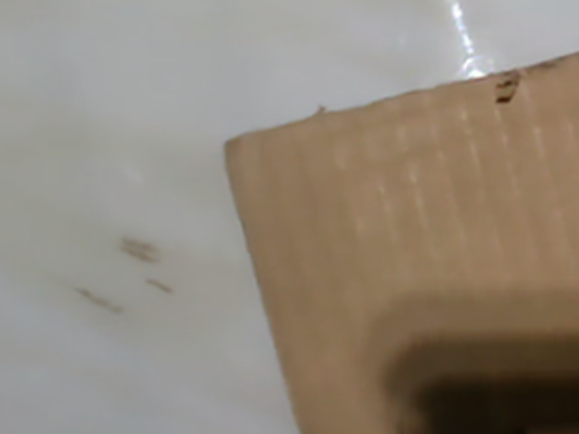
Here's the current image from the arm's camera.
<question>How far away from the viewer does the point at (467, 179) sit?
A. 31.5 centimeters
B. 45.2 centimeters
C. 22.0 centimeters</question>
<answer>C.</answer>
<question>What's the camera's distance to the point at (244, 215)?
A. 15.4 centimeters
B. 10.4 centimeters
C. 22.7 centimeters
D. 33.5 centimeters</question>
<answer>C.</answer>
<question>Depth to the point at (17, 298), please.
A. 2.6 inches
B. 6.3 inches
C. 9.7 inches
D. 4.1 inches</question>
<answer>C.</answer>
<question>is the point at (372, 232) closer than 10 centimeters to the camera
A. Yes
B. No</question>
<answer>B.</answer>
